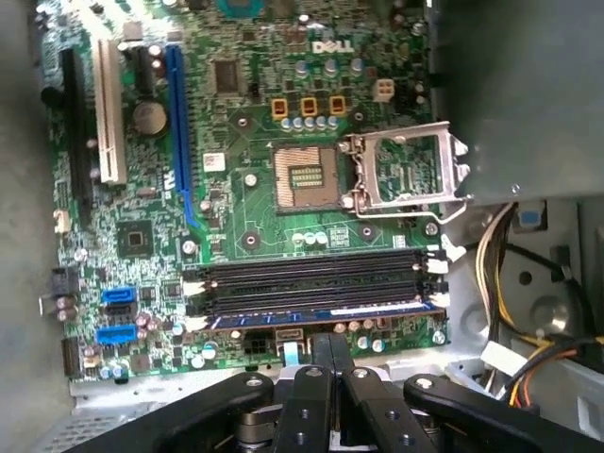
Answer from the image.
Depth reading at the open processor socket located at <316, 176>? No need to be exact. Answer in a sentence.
The camera is 240mm from the open processor socket located at <316, 176>.
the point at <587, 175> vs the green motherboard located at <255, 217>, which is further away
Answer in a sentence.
The more distant is the green motherboard located at <255, 217>.
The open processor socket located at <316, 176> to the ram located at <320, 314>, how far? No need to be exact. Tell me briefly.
About 87mm.
